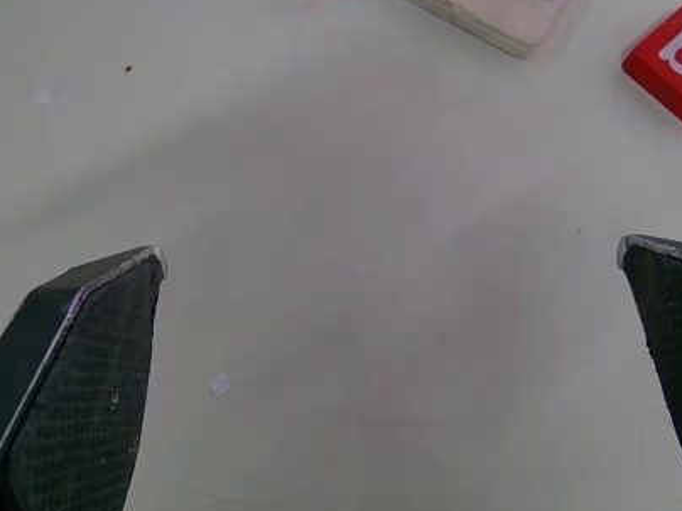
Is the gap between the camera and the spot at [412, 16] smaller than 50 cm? Yes
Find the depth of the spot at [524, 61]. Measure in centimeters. 21.4 cm
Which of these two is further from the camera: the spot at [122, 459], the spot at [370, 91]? The spot at [370, 91]
